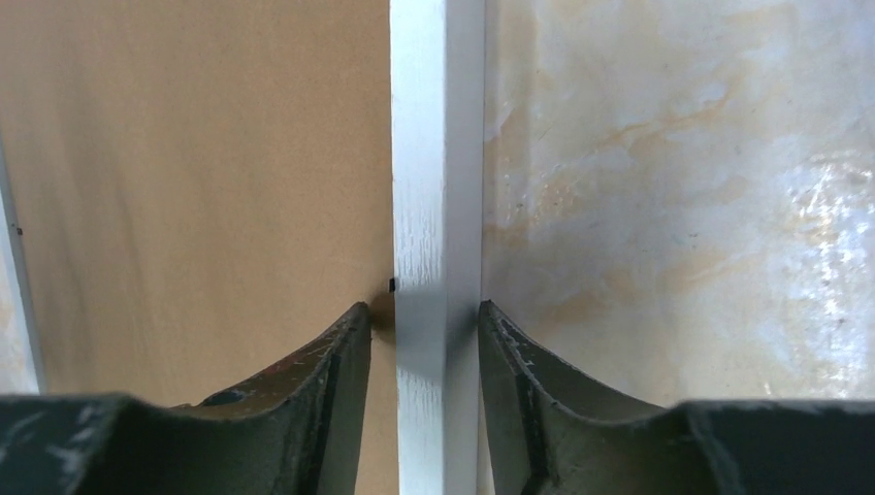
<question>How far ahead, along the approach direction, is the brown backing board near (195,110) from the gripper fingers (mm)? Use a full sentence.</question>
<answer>Along where the gripper points, the separation between its tips and the brown backing board near (195,110) is 100 millimetres.</answer>
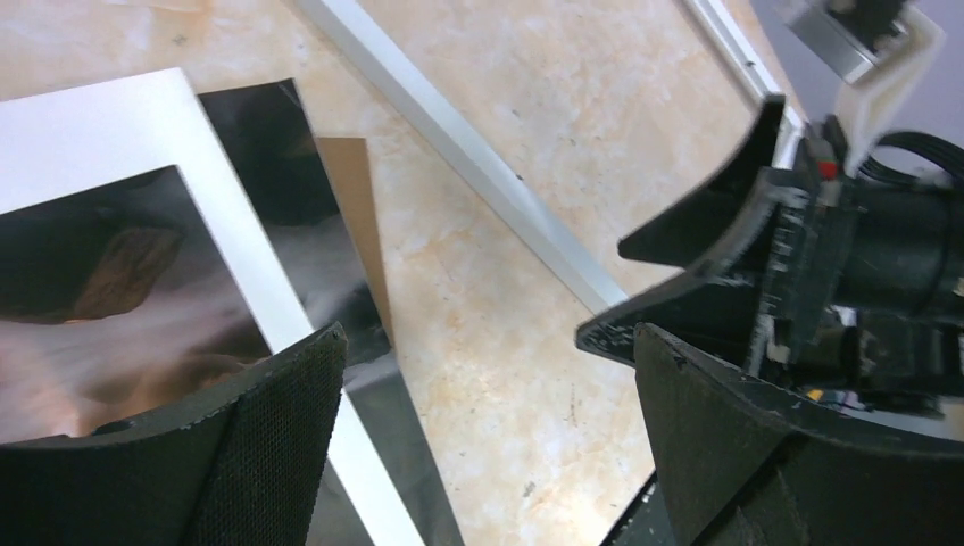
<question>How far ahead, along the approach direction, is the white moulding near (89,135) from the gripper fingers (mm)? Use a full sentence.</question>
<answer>Along where the gripper points, the separation between its tips and the white moulding near (89,135) is 134 millimetres.</answer>
